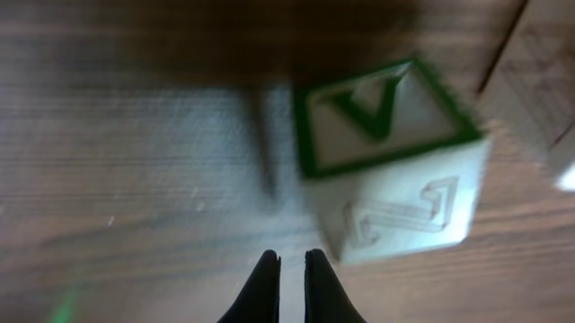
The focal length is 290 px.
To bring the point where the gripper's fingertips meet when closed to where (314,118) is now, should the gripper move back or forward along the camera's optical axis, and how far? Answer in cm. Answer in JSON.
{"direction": "back", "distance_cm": 3.6}

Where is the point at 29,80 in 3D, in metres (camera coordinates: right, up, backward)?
(-0.057, 0.018, -0.063)

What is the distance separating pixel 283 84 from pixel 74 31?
0.043 metres

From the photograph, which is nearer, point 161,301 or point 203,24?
point 203,24

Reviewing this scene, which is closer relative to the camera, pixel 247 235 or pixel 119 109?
pixel 119 109

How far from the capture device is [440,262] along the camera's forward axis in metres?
0.134

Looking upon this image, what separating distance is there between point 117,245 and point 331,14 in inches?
4.33

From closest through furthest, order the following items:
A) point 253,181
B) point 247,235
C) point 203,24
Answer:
point 203,24, point 253,181, point 247,235

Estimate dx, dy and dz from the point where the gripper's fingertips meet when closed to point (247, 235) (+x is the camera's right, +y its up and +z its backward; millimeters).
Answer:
(-14, 6, -15)

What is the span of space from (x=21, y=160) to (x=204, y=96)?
57mm

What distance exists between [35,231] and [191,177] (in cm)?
6.6

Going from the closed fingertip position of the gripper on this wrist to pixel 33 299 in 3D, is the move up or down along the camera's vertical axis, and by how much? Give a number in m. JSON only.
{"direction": "down", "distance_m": 0.033}

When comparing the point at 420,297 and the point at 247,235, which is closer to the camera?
the point at 247,235

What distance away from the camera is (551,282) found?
0.156m

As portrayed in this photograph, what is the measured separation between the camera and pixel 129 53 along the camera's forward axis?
6.1 cm

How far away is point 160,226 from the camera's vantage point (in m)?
0.104

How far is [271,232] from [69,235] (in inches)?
2.90

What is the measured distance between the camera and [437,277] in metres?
0.145

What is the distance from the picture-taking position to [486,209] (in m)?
0.106

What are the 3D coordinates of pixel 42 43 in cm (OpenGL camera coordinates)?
(-4.9, 2.4, -5.8)

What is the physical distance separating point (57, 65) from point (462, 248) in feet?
0.500

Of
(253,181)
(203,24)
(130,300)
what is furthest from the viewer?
(130,300)

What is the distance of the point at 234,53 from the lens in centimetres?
6.2

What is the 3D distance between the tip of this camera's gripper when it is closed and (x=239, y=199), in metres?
0.026

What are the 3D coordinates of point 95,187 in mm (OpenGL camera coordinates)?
(-59, -8, -88)

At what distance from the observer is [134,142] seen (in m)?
0.077

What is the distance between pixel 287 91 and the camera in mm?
69
